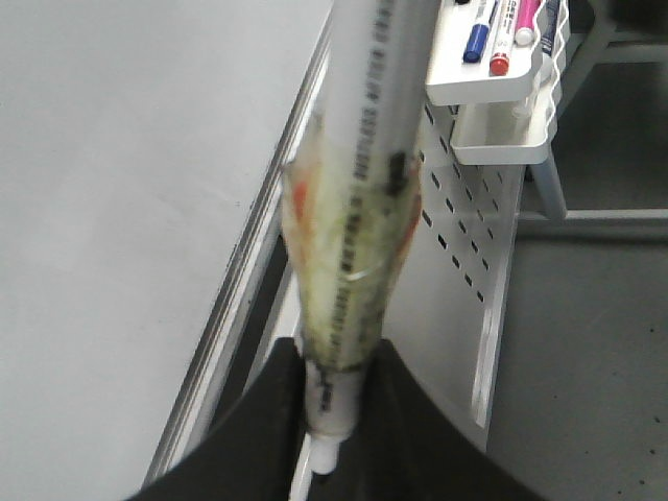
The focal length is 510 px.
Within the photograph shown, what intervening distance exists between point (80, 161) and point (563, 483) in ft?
3.016

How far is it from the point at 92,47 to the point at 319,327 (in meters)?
0.136

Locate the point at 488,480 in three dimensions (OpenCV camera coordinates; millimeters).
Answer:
(20, 32, 66)

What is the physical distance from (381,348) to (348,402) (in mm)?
14

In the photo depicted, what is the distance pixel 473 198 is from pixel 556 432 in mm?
551

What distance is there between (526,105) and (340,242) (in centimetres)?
44.4

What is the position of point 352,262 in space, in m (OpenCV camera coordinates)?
(0.003, 0.006, 0.088)

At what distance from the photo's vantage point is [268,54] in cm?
25.2

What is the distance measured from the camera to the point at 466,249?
530mm

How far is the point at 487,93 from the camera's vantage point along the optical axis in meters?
0.411

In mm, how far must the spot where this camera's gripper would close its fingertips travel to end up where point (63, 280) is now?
102

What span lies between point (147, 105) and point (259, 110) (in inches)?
2.53

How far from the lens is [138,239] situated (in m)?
0.191

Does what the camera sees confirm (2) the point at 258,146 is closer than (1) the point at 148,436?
No

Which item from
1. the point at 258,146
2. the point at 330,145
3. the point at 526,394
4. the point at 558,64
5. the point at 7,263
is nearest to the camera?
the point at 330,145

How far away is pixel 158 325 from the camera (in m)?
0.199

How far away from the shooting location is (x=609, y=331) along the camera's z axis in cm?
91.6

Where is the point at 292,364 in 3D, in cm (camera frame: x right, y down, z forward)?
(-0.8, 2.5, 9.7)

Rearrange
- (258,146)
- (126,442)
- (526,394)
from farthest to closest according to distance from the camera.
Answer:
(526,394) > (258,146) > (126,442)

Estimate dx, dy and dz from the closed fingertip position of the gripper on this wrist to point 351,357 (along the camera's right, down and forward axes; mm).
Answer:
(4, -8, -17)

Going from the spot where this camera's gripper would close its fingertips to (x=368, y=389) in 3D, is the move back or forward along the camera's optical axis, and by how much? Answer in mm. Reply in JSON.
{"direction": "back", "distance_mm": 19}

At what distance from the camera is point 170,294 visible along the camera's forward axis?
0.204 m

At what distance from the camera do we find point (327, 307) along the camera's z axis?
9.4cm

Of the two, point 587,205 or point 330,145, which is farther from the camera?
point 587,205

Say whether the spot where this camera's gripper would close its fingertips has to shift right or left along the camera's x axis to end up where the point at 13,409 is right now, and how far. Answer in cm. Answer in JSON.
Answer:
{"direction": "left", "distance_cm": 9.6}

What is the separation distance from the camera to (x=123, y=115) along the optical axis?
185mm

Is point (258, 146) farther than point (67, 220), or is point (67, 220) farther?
point (258, 146)
